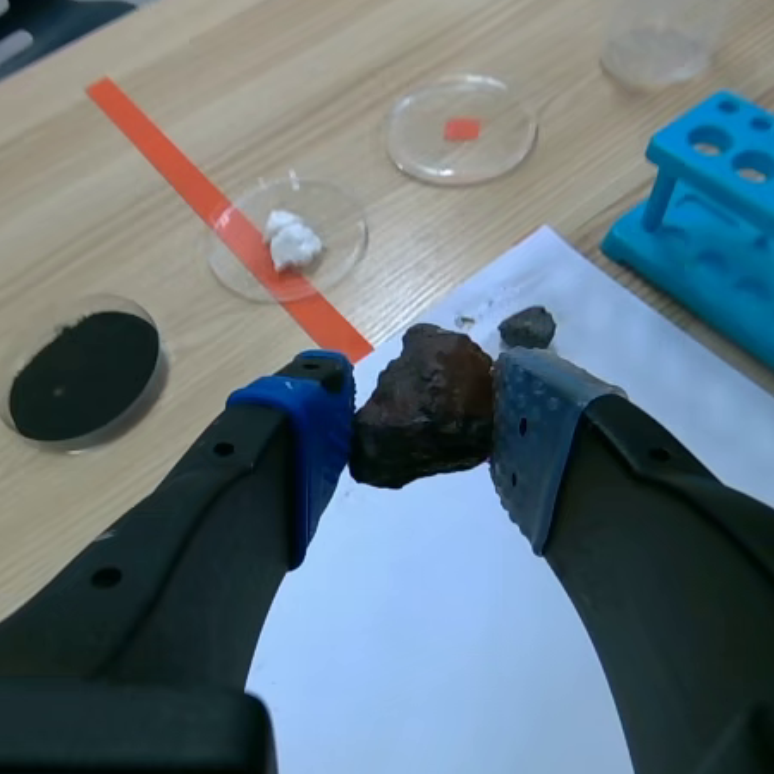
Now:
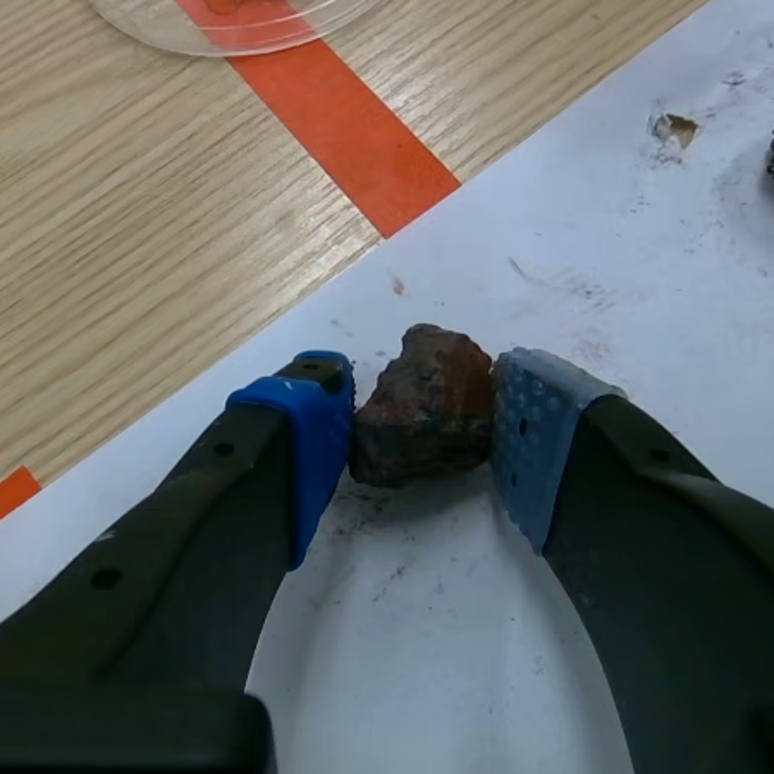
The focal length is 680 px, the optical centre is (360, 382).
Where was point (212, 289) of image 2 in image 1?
hidden
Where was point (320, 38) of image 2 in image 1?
[319, 292]
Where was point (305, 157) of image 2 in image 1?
[311, 342]
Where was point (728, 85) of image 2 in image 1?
[487, 304]
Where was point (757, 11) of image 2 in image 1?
[501, 274]
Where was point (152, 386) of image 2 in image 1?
hidden
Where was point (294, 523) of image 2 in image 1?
on the gripper
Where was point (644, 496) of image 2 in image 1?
on the gripper
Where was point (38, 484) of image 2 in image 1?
hidden
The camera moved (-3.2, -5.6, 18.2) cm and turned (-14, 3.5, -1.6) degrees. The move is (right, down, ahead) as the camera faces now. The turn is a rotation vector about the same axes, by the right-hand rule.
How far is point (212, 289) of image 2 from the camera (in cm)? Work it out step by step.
Match in image 1: hidden, so can't triangulate
Depth ≈ 13.4 cm
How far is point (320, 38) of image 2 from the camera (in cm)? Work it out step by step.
Match in image 1: (319, 292)
Lens distortion: small
Without the rotation = (319, 292) rotated by (14, -3.5, 1.6) degrees = (278, 111)
Shift in y = 111 − 38 = 73 px
Pixels from centre = 111 − 382 = -271 px
Depth = (focal length × move down − pixels from centre × move ahead) ÷ shift = (680 × (-5.6) − (-271) × 18.2) ÷ 73 = (-3808 − (-4932.2)) ÷ 73 = 1124.2 ÷ 73 = 15.4 cm
